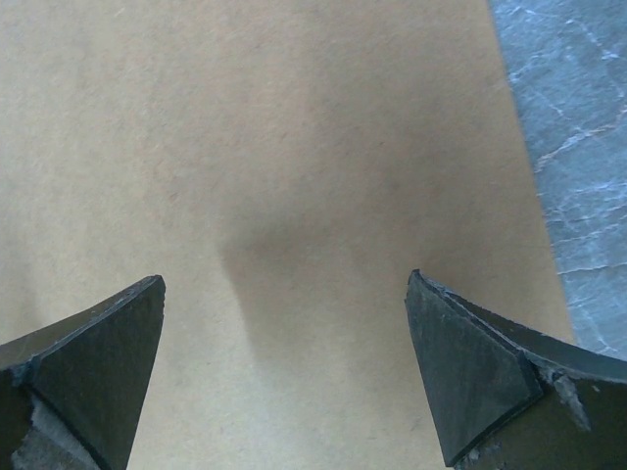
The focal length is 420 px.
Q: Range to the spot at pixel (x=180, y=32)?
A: 18.1cm
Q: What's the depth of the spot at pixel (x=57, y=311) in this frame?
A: 20.4cm
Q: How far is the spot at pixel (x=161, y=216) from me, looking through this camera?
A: 18.6cm
